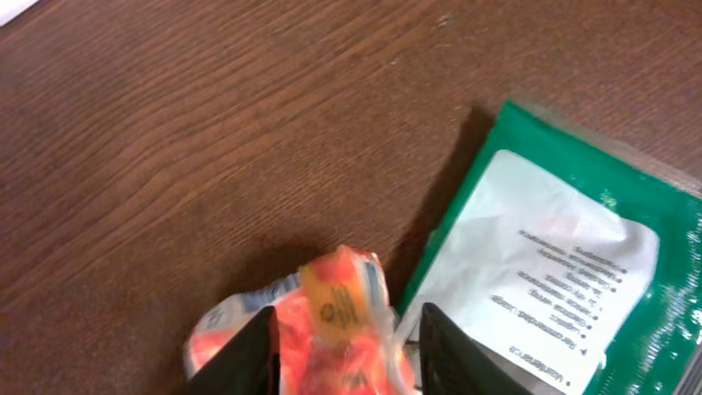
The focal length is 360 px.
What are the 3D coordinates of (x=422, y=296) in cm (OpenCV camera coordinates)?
(2.4, 3.4, 12.2)

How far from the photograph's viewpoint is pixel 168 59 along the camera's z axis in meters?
0.155

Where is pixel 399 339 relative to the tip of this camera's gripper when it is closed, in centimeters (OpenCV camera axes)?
(1.7, 1.4, 2.5)

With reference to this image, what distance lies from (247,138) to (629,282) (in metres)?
0.147

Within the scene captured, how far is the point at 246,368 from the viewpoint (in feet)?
0.244

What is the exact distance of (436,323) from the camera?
0.087 meters

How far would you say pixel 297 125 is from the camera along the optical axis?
147 millimetres

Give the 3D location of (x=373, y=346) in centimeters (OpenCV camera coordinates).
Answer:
(0.6, 4.0, 9.6)

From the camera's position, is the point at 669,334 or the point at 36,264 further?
the point at 36,264

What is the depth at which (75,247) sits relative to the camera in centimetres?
14.8

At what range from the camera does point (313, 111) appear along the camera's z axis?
147 mm

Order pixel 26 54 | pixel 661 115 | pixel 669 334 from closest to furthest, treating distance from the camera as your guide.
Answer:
pixel 669 334, pixel 661 115, pixel 26 54

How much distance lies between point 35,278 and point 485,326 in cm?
18.0

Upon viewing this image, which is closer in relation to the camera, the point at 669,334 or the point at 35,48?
the point at 669,334

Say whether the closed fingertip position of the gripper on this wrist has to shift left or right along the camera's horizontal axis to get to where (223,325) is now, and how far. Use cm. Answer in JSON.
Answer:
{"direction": "left", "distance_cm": 4.0}

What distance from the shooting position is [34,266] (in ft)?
0.487

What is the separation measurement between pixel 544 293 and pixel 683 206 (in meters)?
0.056

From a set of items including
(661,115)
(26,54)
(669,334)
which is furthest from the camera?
(26,54)

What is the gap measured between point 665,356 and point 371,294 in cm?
9.8

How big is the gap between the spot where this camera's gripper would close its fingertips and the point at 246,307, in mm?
36

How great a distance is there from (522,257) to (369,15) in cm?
11.4

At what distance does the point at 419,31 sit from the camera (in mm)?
148

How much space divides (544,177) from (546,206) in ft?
0.034

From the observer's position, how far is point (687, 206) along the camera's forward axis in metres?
0.119

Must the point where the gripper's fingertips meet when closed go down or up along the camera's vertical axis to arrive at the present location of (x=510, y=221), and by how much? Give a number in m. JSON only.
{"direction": "up", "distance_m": 0.026}

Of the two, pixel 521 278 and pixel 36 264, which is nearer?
pixel 521 278

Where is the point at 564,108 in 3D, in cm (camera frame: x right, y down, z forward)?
(8.4, -3.6, 14.0)
